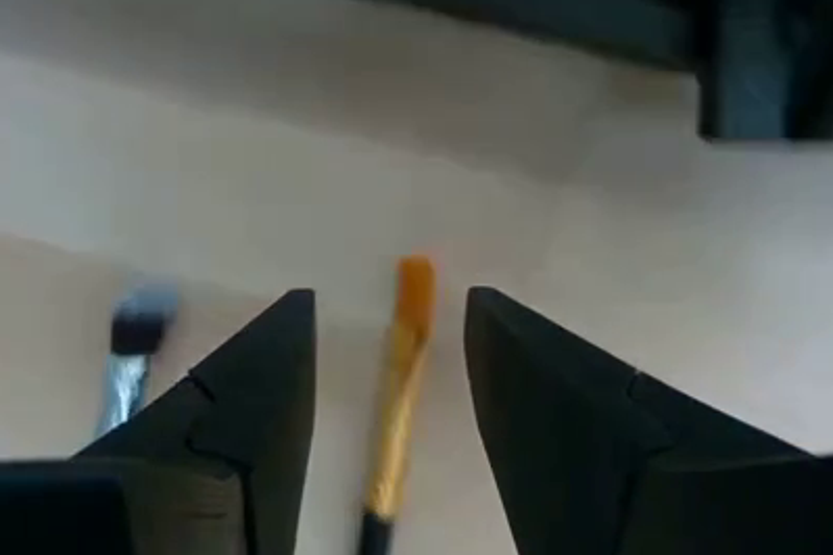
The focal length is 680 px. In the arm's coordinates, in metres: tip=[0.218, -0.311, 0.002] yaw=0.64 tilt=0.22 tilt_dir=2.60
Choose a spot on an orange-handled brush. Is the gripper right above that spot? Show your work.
Orange-handled brush: pixel (393, 401)
Spot straight below the gripper: (404, 308)
Offset right in the picture ≈ -0.002 m
Offset up in the picture ≈ -0.017 m
Picture right, in the arm's axes = (cos(yaw), sin(yaw)) = (cos(0.64), sin(0.64)) = (0.802, 0.597)
Picture up, in the arm's axes = (-sin(yaw), cos(yaw)) = (-0.597, 0.802)
Move = offset right × picture right + offset up × picture up = -0.002 × (0.802, 0.597) + (-0.017) × (-0.597, 0.802) = (0.009, -0.015) m
Target = tip + move = (0.218, -0.311) + (0.009, -0.015) = (0.227, -0.326) m
Length of the move = √(0.009² + (-0.015)²) = 0.017 m
Lined up (within 0.02 m)? 0.017 < 0.02, so yes
